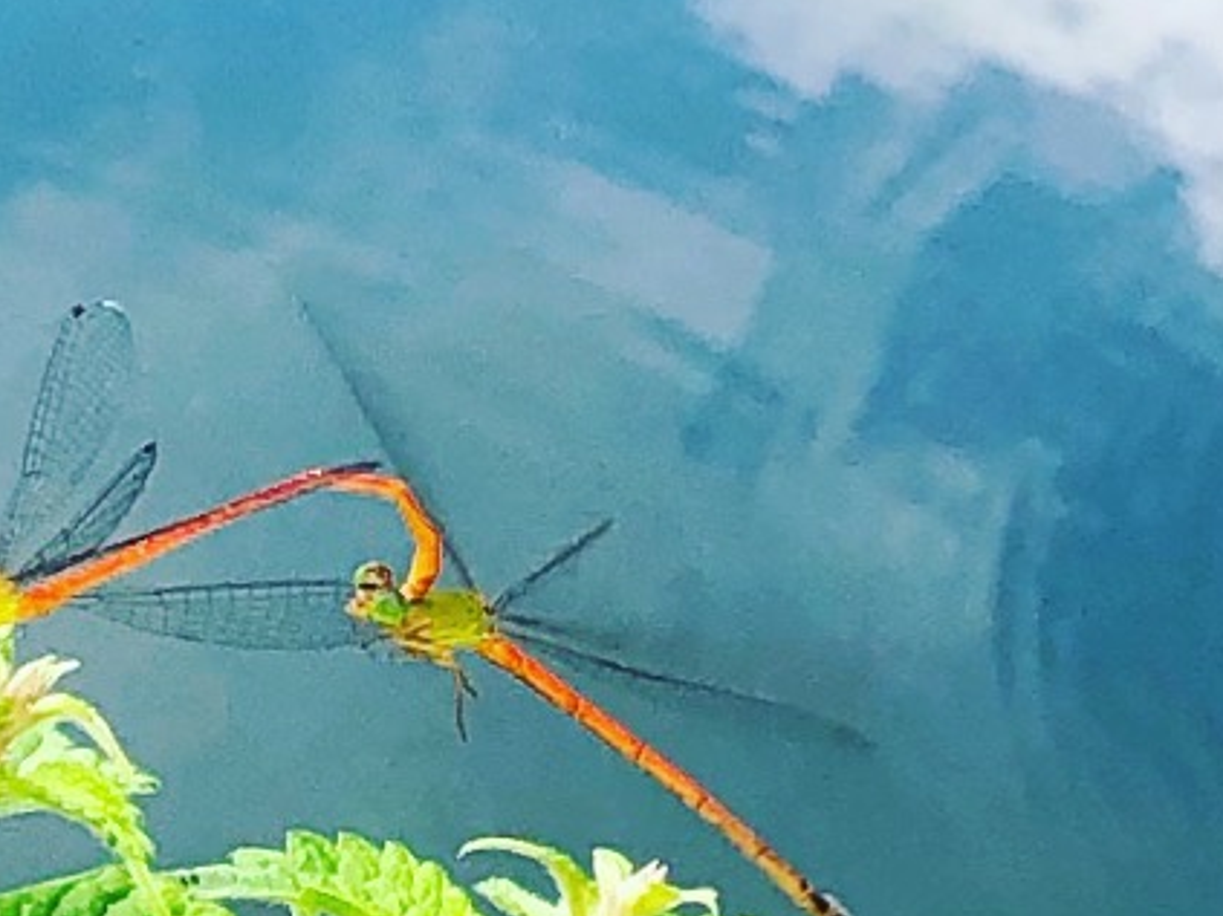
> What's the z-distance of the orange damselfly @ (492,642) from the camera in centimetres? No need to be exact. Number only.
23
